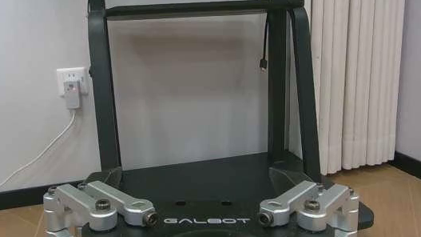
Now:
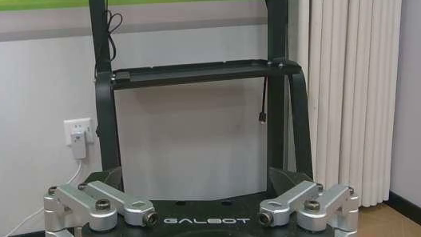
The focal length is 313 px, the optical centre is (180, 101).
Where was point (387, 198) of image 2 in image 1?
[392, 158]
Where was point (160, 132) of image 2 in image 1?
[157, 85]
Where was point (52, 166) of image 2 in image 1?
[44, 118]
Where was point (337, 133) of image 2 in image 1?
[341, 86]
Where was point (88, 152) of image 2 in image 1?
[82, 103]
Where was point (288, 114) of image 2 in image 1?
[290, 66]
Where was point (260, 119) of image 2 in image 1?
[261, 66]
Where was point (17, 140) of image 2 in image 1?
[7, 88]
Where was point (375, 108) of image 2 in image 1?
[381, 60]
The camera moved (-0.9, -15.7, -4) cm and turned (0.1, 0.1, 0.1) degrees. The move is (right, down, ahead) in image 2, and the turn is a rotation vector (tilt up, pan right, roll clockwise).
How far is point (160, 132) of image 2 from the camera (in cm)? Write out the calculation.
In image 1: (157, 85)
Lens distortion: small
With the camera's turn undone = (157, 85) rotated by (-0.1, -0.1, -0.1) degrees = (156, 86)
Parallax in y = 86 - 132 = -46 px
Pixels from centre = 86 - 101 = -15 px
Depth = (focal length * move down - pixels from centre * move ahead) / parallax = (313 * (-15.7) - (-15) * (-4)) / (-46) = (-4914.1 - 60) / (-46) = -4974.1 / (-46) = 108.1 cm
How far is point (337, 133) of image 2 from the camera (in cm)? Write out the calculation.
In image 1: (341, 86)
Lens distortion: small
With the camera's turn undone = (341, 86) rotated by (-0.1, -0.1, -0.1) degrees = (340, 86)
Parallax in y = 86 - 133 = -47 px
Pixels from centre = 86 - 101 = -15 px
Depth = (focal length * move down - pixels from centre * move ahead) / parallax = (313 * (-15.7) - (-15) * (-4)) / (-47) = (-4914.1 - 60) / (-47) = -4974.1 / (-47) = 105.8 cm
